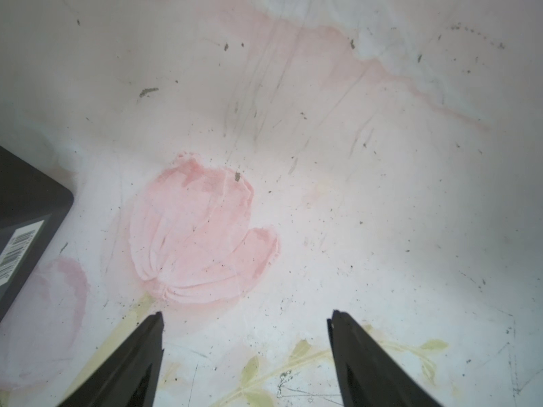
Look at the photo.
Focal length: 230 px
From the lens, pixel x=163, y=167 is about 0.16 metres away.
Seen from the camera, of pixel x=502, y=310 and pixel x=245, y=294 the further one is pixel x=502, y=310.
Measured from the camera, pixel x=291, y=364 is 0.20 metres away.
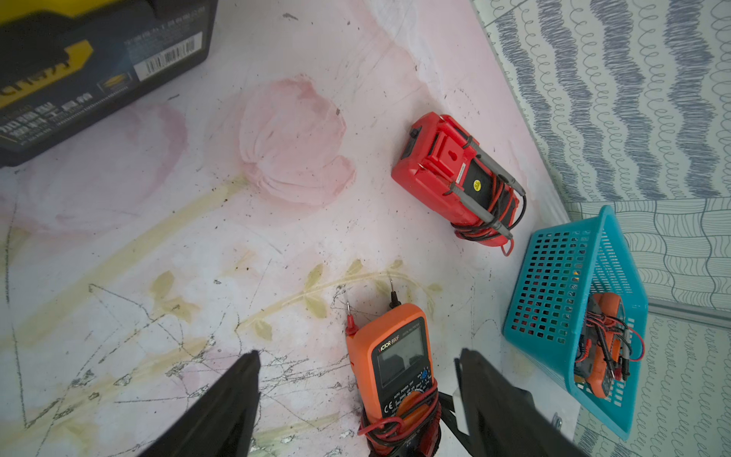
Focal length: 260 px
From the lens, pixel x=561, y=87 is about 0.43 metres away.
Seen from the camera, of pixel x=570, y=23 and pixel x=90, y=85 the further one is pixel x=570, y=23.
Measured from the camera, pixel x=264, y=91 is 0.22 metres away.
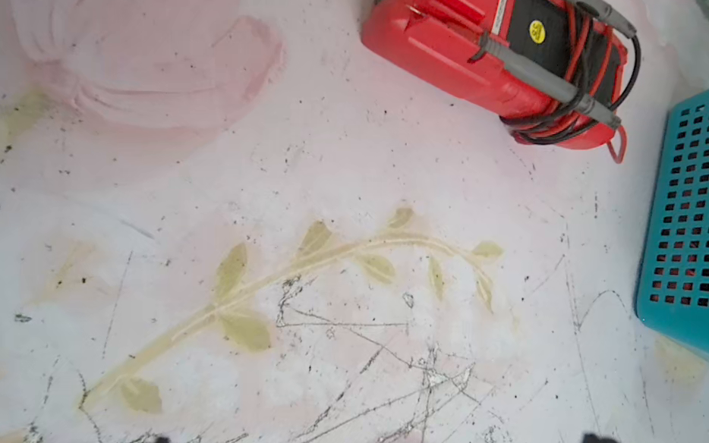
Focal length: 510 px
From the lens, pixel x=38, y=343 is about 0.21 metres away.
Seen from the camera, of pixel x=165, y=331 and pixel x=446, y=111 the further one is pixel x=446, y=111.
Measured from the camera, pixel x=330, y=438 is 0.28 metres away.
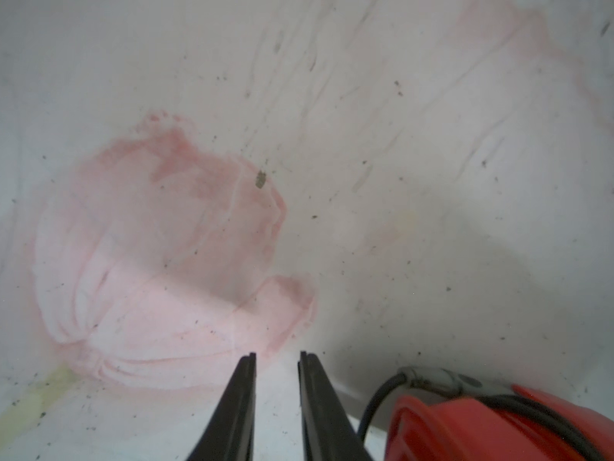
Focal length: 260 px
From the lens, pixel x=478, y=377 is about 0.16 metres away.
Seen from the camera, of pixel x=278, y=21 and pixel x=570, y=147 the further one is pixel x=570, y=147.
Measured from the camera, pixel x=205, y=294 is 0.11 metres away.
